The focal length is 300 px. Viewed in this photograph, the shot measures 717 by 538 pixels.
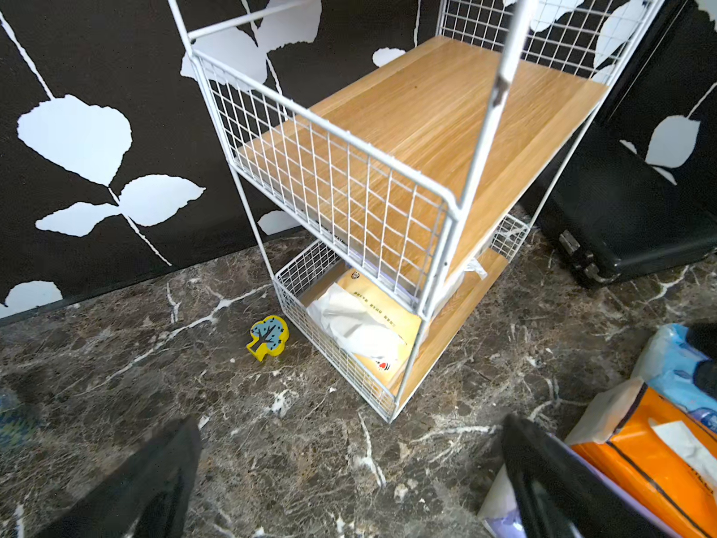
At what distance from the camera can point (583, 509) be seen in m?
0.07

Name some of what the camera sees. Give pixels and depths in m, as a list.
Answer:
- blue pack (679, 359): 0.352 m
- small tree-shaped token (267, 337): 0.396 m

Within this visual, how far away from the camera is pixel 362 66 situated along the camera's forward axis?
1.311 feet

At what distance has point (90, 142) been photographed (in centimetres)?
33.5

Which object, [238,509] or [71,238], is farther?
[71,238]

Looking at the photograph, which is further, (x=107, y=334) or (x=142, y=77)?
(x=107, y=334)

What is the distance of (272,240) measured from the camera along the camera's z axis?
539 millimetres

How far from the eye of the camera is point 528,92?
0.28m

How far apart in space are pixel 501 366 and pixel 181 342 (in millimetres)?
425

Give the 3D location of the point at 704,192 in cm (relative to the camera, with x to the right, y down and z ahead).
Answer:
(63.7, -13.2, 55.8)

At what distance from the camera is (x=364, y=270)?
0.599 feet

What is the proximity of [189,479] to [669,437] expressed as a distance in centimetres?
37.3

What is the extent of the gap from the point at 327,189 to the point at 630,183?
21.83 inches

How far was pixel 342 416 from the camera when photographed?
1.181 ft

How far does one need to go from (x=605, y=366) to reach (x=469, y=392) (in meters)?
0.19

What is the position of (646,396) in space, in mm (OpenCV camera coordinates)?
(283, 117, 302)

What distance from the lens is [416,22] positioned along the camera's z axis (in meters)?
0.39

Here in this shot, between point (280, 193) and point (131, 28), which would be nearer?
point (280, 193)
